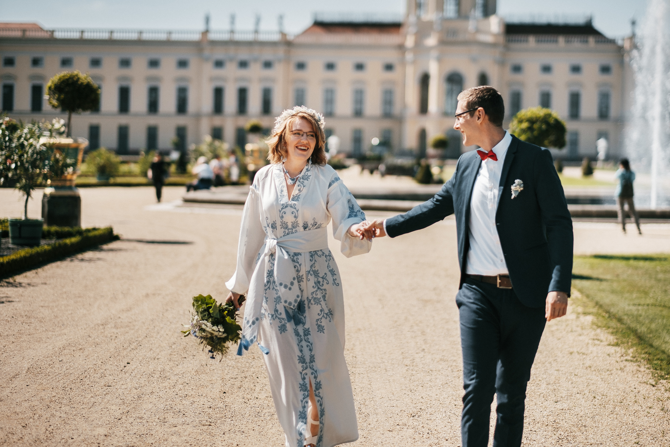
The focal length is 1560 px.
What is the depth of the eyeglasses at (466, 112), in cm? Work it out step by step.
Endpoints: (454, 116), (478, 108)
True span ≈ 11.0 cm
Apparent span = √((478 - 454)² + (116 - 108)²) = 25 px
Depth = focal length × true span / apparent span = 1560 × 11.0 / 25 = 686.4 cm
